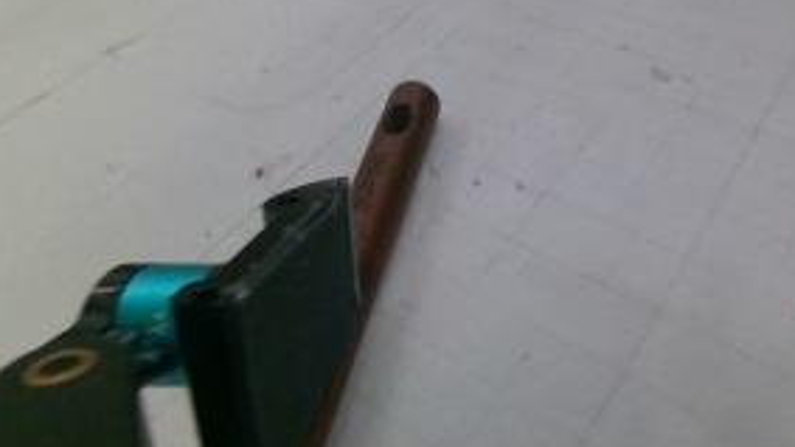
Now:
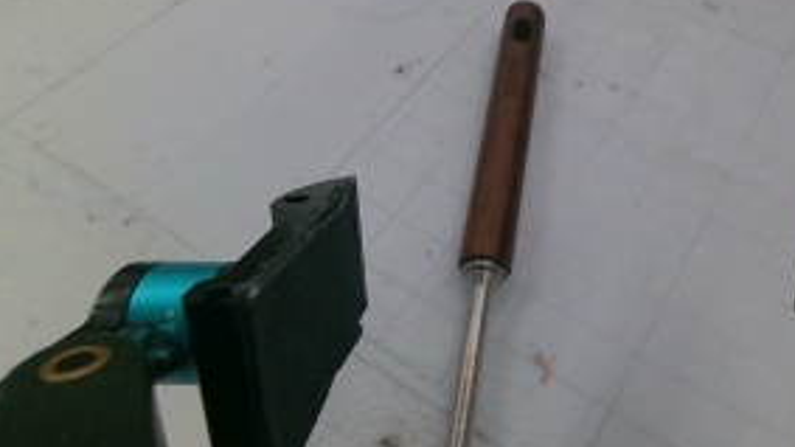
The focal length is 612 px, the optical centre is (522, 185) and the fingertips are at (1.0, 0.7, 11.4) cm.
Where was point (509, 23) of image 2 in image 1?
[386, 111]
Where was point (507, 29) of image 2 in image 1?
[382, 118]
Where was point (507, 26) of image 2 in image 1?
[383, 115]
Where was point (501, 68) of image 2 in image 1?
[361, 170]
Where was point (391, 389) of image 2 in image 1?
out of view
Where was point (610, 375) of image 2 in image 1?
out of view
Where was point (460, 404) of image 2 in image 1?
out of view
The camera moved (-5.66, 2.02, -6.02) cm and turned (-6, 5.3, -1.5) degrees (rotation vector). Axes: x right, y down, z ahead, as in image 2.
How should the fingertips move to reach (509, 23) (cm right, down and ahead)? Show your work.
Match in image 1: (386, 111)
Lens distortion: small
With the camera's turn undone = (386, 111) rotated by (6, -5.3, 1.5) degrees = (325, 38)
Shift in x = 325 - 509 = -184 px
Pixels from centre = 325 - 522 = -197 px
Depth = (focal length × move right - pixels from centre × move ahead) / shift = (612 × (-5.66) - (-197) × (-6.02)) / (-184) = (-3463.92 - 1185.94) / (-184) = -4649.86 / (-184) = 25.3 cm
Right of the camera = (x - centre x) × depth / focal length = (509 - 522) × 25.3 / 612 = -0.5 cm
Down from the camera = (y - centre y) × depth / focal length = (23 - 185) × 25.3 / 612 = -6.7 cm
From the fingertips = (right, down, depth) - fingertips = (-0.5, -6.7, 25.3) - (1.0, 0.7, 11.4) = (-1.5, -7.4, 13.9) cm
Between the fingers? no
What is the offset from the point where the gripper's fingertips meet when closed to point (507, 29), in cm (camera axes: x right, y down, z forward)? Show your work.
Match in image 1: (382, 118)
Lens distortion: small
With the camera's turn undone = (382, 118) rotated by (6, -5.3, 1.5) degrees = (321, 45)
Shift in x = 321 - 507 = -186 px
Pixels from centre = 321 - 522 = -201 px
Depth = (focal length × move right - pixels from centre × move ahead) / shift = (612 × (-5.66) - (-201) × (-6.02)) / (-186) = (-3463.92 - 1210.02) / (-186) = -4673.94 / (-186) = 25.1 cm
Right of the camera = (x - centre x) × depth / focal length = (507 - 522) × 25.1 / 612 = -0.6 cm
Down from the camera = (y - centre y) × depth / focal length = (29 - 185) × 25.1 / 612 = -6.4 cm
From the fingertips = (right, down, depth) - fingertips = (-0.6, -6.4, 25.1) - (1.0, 0.7, 11.4) = (-1.6, -7.1, 13.7) cm
Between the fingers? no
